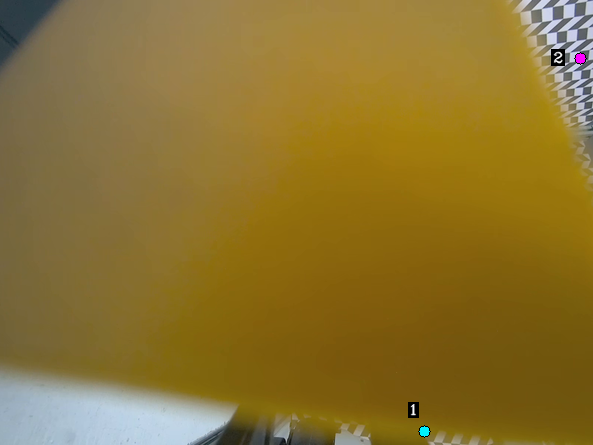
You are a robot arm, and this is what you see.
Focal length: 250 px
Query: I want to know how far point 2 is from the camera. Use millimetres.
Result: 526 mm.
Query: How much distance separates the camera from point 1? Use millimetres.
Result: 88 mm.
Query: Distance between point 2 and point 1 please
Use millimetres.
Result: 805 mm.
